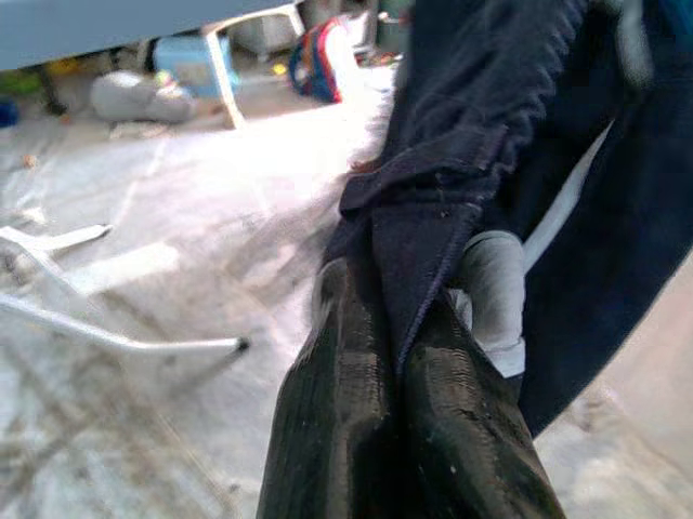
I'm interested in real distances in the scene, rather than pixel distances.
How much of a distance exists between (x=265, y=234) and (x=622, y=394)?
0.95 metres

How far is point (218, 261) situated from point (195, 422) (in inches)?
16.97

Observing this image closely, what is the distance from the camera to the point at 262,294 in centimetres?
108.0

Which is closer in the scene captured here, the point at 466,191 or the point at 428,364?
the point at 428,364

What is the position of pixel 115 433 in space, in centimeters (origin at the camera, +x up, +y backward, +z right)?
(-33.5, -82.7, -44.7)

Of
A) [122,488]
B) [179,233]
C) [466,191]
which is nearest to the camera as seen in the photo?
[466,191]

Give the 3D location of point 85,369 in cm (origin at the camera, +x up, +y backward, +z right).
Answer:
(-23.4, -90.9, -55.4)

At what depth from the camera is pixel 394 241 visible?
0.262 feet

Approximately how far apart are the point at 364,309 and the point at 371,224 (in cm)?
2.8

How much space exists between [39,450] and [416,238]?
0.99m

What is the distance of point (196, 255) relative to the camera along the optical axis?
1.16 meters

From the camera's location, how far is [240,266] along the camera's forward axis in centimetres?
113.9

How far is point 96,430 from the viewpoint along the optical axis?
828 mm

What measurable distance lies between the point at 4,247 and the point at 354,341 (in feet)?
4.45

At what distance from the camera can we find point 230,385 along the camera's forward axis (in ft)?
2.97

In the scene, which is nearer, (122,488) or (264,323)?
(122,488)

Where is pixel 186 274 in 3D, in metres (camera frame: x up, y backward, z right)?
(-0.043, -1.107, -0.414)

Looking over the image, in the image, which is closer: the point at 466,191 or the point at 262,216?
the point at 466,191

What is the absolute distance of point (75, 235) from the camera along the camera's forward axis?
1104 mm

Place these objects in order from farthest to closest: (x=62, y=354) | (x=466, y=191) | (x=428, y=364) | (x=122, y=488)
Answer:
(x=62, y=354)
(x=122, y=488)
(x=466, y=191)
(x=428, y=364)

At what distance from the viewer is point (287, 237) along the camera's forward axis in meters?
1.23

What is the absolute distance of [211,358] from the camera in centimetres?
94.5

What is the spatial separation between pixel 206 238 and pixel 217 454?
23.32 inches
